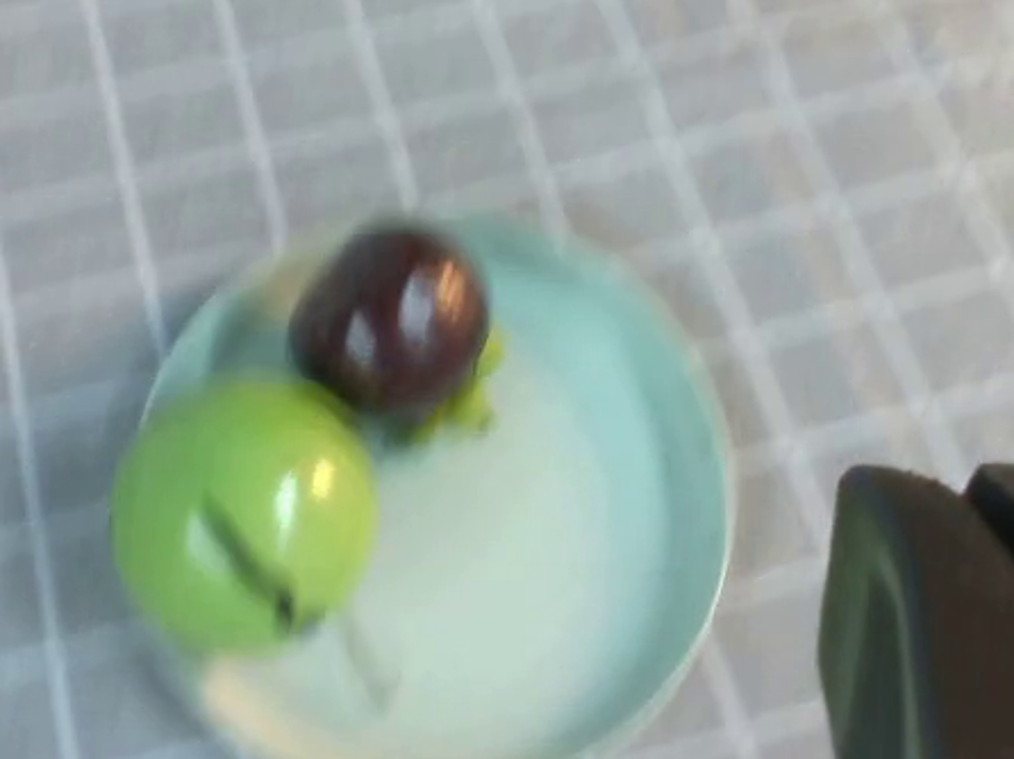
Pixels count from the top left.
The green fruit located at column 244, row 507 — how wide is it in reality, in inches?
2.9 inches.
